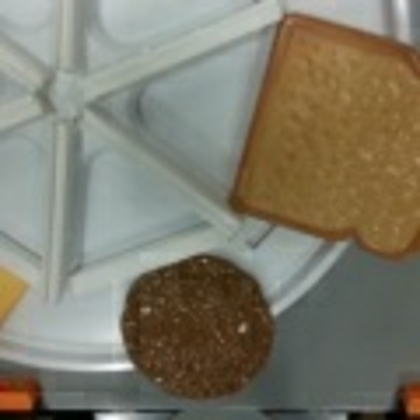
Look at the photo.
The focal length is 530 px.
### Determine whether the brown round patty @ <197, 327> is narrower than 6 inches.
Yes.

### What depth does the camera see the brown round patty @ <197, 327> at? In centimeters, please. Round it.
About 25 centimeters.

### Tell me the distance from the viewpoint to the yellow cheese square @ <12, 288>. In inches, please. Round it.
About 10 inches.

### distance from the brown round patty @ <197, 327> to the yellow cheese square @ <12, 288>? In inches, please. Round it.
About 3 inches.

